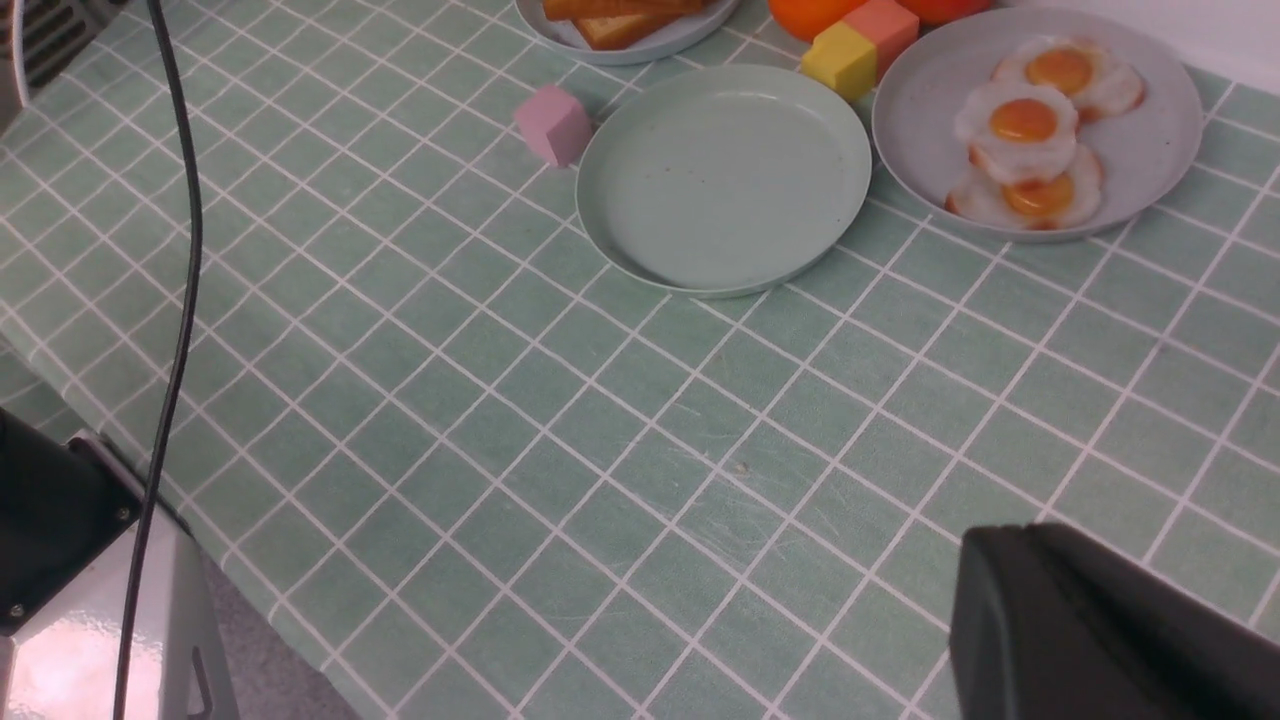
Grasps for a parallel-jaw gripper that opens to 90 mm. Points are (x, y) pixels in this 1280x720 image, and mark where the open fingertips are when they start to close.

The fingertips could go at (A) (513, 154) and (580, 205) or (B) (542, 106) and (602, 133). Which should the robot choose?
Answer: B

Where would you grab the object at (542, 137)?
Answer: [[503, 133], [611, 123]]

